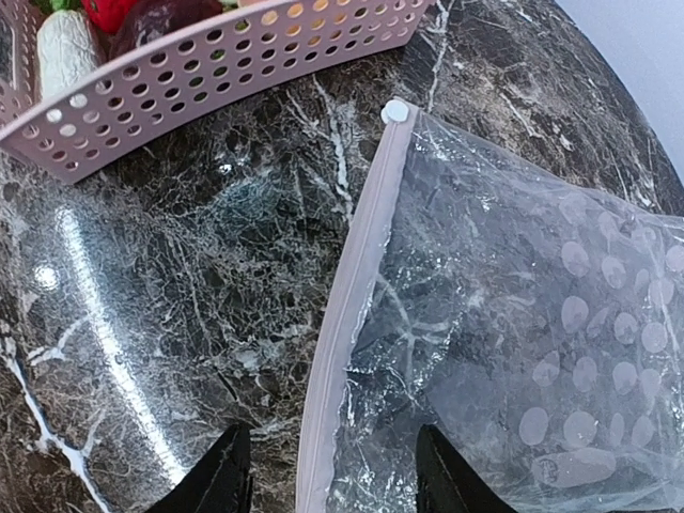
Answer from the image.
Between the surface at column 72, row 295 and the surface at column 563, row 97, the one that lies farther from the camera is the surface at column 563, row 97.
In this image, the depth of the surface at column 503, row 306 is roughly 21.2 centimeters.
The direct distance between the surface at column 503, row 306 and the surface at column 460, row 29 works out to 23.5 centimeters.
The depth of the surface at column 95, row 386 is 17.3 centimeters.
